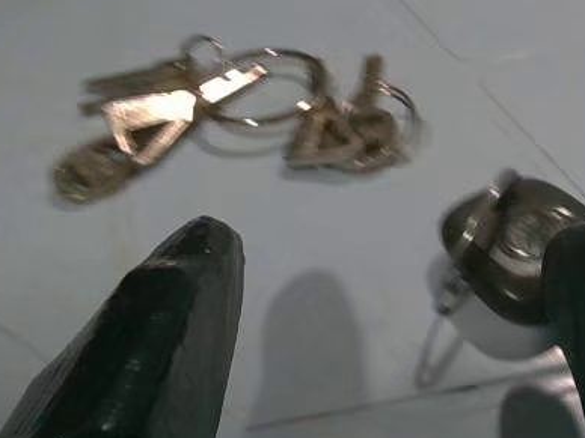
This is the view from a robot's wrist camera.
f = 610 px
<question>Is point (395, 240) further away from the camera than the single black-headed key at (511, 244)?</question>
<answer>Yes</answer>
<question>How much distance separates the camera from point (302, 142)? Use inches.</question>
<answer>Around 6.5 inches</answer>
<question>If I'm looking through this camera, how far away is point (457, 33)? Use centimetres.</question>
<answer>Around 19.5 centimetres</answer>
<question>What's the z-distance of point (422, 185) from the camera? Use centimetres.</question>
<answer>Around 14.8 centimetres</answer>
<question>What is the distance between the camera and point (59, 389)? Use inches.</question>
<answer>Around 2.5 inches</answer>
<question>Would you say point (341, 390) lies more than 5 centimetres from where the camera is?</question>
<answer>Yes</answer>
